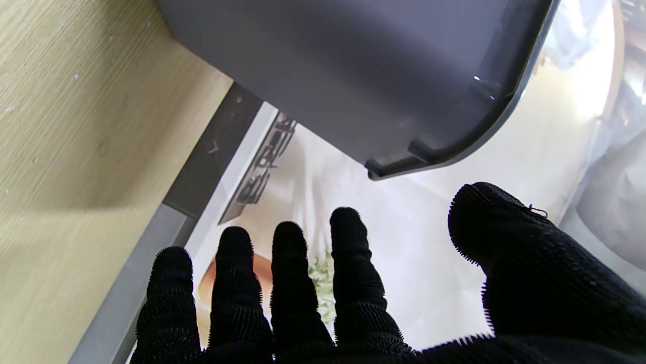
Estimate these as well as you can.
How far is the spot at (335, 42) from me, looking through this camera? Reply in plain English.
The estimated depth of the spot at (335, 42) from the camera is 16.0 centimeters.
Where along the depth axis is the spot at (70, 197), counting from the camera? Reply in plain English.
The range from the camera to the spot at (70, 197) is 25.1 centimeters.
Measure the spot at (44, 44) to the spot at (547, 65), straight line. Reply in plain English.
The distance separating the spot at (44, 44) and the spot at (547, 65) is roughly 77.7 centimeters.
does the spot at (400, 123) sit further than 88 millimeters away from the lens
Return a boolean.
true
